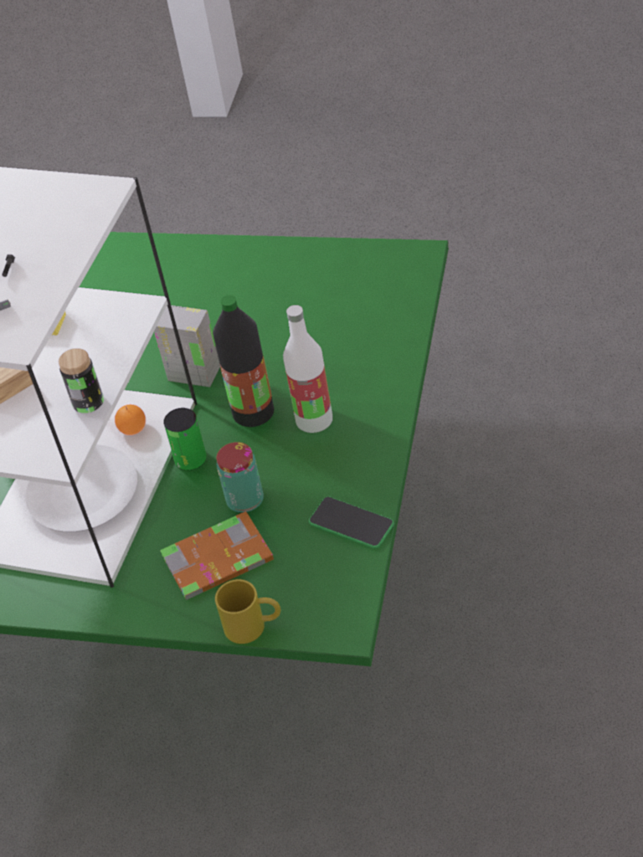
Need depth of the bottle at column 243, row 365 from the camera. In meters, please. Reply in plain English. About 2.81 metres from the camera.
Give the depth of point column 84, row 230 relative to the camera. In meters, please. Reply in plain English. It's 2.49 metres away.
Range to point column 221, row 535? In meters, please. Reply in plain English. Roughly 2.74 metres from the viewpoint.
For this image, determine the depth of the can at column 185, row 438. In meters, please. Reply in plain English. Looks like 2.81 metres.
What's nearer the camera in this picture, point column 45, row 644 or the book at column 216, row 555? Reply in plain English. The closer one is the book at column 216, row 555.
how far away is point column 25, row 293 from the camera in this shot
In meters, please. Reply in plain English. It's roughly 2.40 metres from the lens.
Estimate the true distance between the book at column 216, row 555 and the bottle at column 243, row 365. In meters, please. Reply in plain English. Close to 0.38 metres.
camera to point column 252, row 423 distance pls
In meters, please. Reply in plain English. It's roughly 2.93 metres from the lens.
